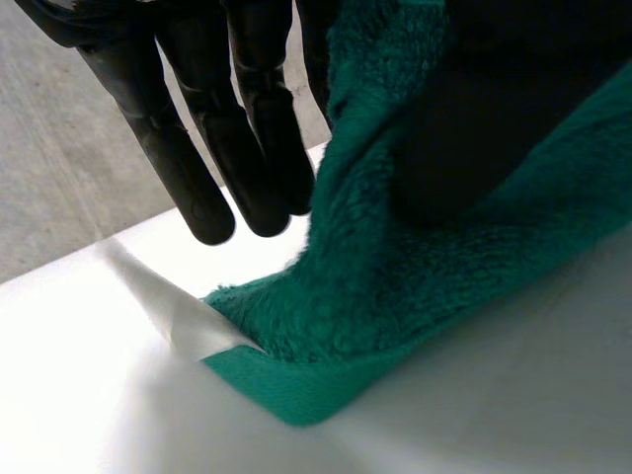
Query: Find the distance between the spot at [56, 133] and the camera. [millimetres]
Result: 483 millimetres
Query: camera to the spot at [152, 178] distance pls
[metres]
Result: 0.560 metres
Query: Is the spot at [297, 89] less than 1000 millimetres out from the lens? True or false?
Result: true
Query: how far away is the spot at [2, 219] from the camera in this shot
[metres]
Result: 0.454 metres
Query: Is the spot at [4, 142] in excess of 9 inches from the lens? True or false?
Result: true
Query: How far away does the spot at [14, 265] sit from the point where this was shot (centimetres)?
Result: 46.4 centimetres
